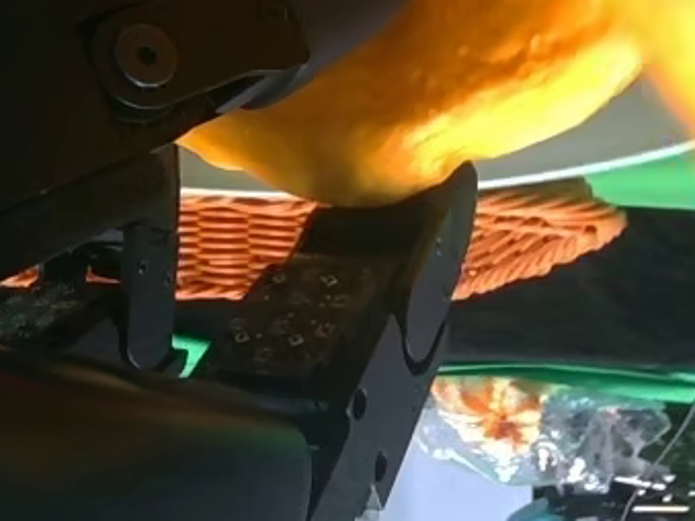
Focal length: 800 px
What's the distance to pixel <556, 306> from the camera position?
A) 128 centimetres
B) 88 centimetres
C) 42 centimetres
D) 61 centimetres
B)
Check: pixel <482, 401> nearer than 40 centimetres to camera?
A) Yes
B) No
B)
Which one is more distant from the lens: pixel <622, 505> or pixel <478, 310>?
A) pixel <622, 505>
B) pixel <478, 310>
A)
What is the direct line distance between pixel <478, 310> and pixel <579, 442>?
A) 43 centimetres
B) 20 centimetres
B)
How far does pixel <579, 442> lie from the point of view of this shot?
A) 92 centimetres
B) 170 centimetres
A)
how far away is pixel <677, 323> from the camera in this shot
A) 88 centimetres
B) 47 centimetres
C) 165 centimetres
A)
